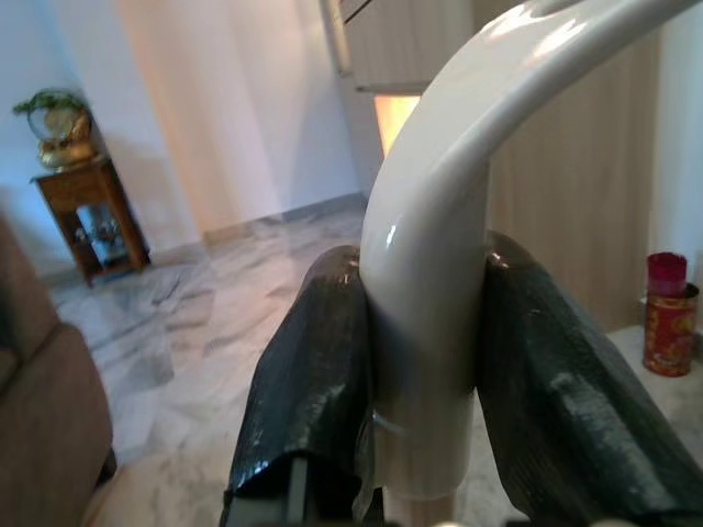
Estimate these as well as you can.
Operator: Pick the farther one: the spot at (420, 293) or the spot at (692, 163). Reply in plain English.
Robot: For the spot at (420, 293) versus the spot at (692, 163), the deeper object is the spot at (692, 163).
Operator: Find out if the spot at (655, 113) is farther than 50 centimetres from the camera
(Y/N)
Robot: Y
Operator: So how much further back is the spot at (200, 499) than the spot at (450, 492), then? Reply in plain English.
Robot: Along the optical axis, the spot at (200, 499) is offset behind the spot at (450, 492) by 96.5 centimetres.
Operator: closest to cam between the spot at (687, 393) and the spot at (441, 472)? Reply in plain English.
Robot: Of the spot at (441, 472) and the spot at (687, 393), the one nearer the lens is the spot at (441, 472).
Operator: Please compute the straight-line distance between the spot at (655, 113) and the spot at (692, 163). Reply in plain English.
Robot: The distance separating the spot at (655, 113) and the spot at (692, 163) is roughly 14.6 centimetres.
Operator: Please estimate how far the spot at (450, 492) lies from the spot at (420, 293). Reply in plain English.
Robot: Measured point to point, the spot at (450, 492) and the spot at (420, 293) are 6.0 centimetres apart.
